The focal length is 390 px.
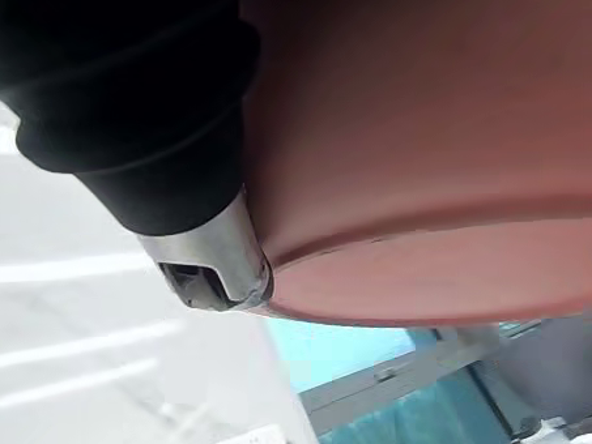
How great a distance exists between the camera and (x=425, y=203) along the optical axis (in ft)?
0.276

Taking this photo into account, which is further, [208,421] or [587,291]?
[208,421]

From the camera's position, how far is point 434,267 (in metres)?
0.117

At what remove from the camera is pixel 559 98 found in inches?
2.69

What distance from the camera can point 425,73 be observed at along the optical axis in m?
0.072

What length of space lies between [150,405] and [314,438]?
0.312 meters

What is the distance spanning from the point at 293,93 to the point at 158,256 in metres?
0.042

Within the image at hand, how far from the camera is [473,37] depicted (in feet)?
0.221

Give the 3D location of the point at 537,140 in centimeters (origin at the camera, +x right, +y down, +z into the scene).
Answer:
(3.9, -1.3, 7.2)

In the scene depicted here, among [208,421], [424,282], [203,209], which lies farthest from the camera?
[208,421]

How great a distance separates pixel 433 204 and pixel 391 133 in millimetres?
17

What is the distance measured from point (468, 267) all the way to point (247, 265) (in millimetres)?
67

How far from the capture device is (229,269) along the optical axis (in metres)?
0.083

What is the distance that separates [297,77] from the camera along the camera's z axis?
0.077m

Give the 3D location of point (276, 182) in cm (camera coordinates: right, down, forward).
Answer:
(-0.4, -0.9, 8.7)

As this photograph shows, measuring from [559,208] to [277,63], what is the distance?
58mm

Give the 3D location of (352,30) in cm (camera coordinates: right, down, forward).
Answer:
(0.9, -3.3, 7.1)

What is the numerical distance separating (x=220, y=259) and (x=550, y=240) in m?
0.075

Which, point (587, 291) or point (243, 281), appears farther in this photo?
point (587, 291)

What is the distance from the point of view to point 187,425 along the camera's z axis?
22.49 inches

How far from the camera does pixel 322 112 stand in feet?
0.257

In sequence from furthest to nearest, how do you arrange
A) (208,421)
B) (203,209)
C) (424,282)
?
(208,421) > (424,282) > (203,209)

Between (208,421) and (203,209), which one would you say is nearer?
(203,209)
